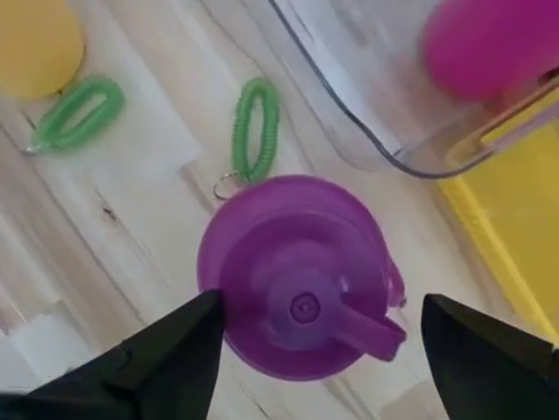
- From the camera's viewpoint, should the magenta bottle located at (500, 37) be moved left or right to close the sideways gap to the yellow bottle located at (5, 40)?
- left
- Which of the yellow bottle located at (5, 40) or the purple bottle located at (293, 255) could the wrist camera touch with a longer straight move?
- the yellow bottle
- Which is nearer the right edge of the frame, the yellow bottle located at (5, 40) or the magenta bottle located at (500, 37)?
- the magenta bottle
